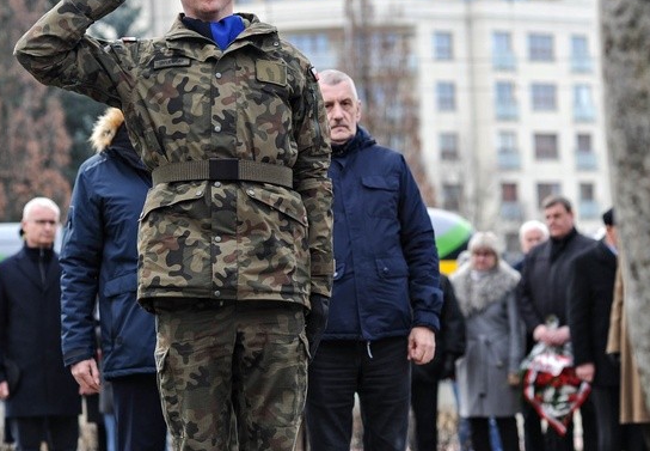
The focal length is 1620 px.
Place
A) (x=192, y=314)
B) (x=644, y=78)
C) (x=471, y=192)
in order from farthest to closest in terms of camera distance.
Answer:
(x=471, y=192) > (x=192, y=314) > (x=644, y=78)

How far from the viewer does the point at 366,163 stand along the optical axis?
6.96 metres

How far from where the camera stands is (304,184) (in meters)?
5.36

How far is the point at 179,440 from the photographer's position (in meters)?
5.22

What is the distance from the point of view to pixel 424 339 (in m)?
6.66

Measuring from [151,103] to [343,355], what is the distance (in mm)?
1914

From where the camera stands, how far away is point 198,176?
5.06 meters

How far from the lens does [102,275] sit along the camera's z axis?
277 inches

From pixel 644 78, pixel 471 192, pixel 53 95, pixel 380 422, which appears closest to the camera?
pixel 644 78

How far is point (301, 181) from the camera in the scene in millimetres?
5375

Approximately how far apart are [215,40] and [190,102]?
27cm

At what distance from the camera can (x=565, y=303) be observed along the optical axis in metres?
11.7

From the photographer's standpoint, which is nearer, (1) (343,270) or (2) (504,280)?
(1) (343,270)

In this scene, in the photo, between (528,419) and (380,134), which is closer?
(528,419)

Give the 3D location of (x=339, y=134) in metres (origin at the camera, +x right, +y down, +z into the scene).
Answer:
(0.06, -0.39, 6.96)

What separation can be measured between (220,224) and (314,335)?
0.59m

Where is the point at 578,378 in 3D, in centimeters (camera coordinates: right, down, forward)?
(180, 109, 1153)

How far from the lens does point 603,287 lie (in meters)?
11.1

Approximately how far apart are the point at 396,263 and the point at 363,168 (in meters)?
0.44

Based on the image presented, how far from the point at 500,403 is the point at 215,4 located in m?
7.68

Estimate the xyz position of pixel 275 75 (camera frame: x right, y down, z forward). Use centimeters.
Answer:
(-16, -48, 520)

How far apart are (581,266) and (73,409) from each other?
365 centimetres

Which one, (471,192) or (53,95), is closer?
(53,95)
